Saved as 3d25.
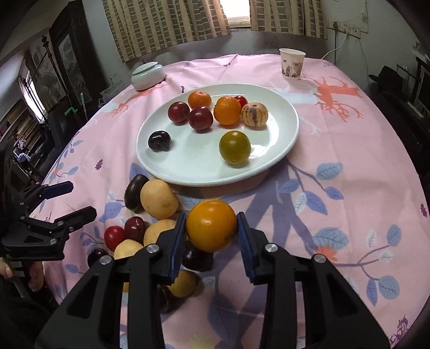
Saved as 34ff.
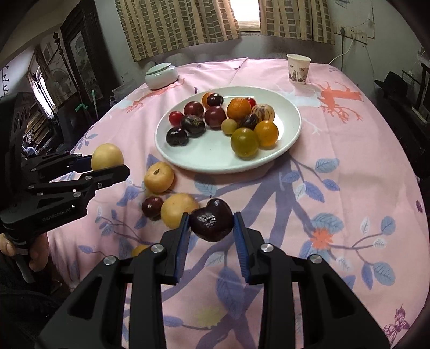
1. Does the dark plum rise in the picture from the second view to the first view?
Yes.
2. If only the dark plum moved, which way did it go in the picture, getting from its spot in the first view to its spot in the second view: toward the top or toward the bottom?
Toward the bottom.
